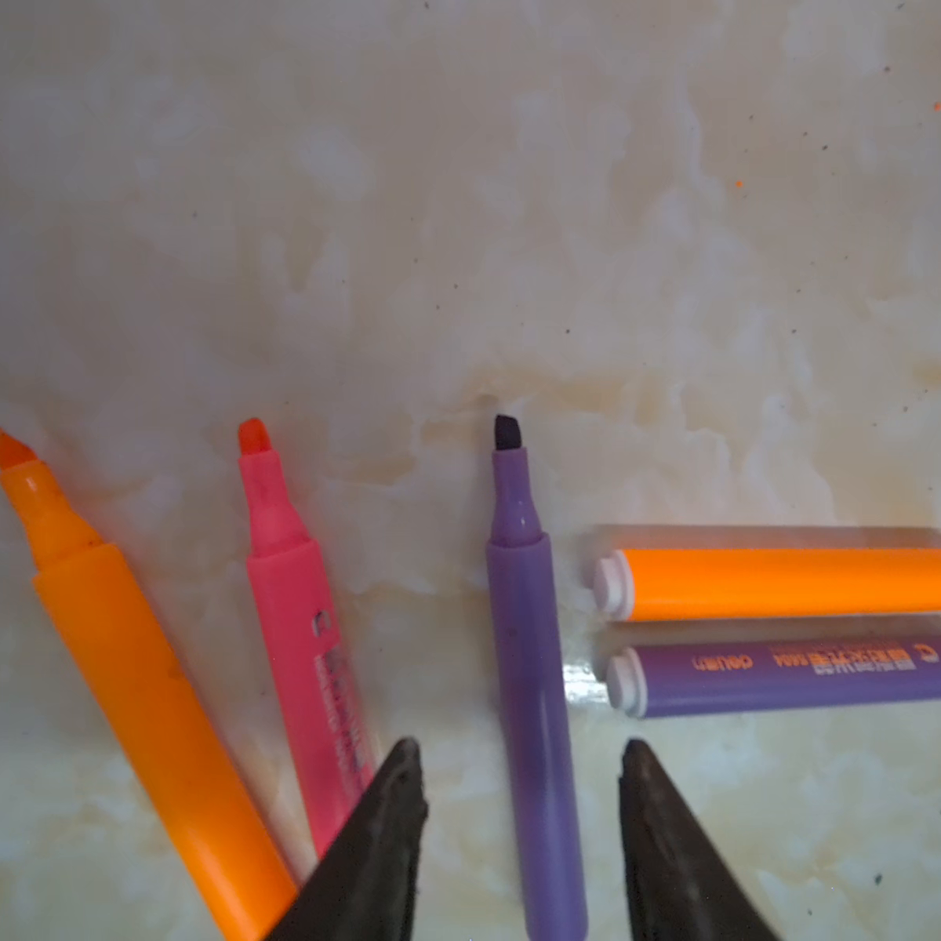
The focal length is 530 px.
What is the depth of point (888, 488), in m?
0.139
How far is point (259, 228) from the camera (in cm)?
11.3
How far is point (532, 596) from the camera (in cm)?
11.6
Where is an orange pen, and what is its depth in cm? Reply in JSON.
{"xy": [84, 583], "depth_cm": 10.4}
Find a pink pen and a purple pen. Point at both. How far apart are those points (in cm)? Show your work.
Pink pen: pixel (288, 576), depth ≈ 10.9 cm
Purple pen: pixel (523, 596), depth ≈ 11.6 cm
Difference in the image plane ≈ 4.9 cm
Depth difference = 11.6 − 10.9 = 0.7 cm
Straight-line distance = √(difference in the image plane² + depth difference²) = √(4.9² + 0.7²) = 4.9 cm
